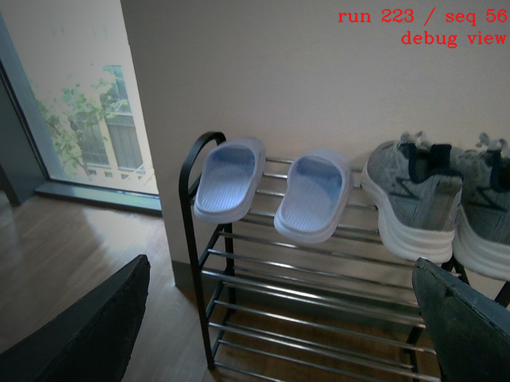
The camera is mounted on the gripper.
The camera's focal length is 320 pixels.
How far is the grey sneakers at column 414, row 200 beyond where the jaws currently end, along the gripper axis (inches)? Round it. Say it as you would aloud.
ten inches
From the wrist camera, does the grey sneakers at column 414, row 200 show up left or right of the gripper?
right
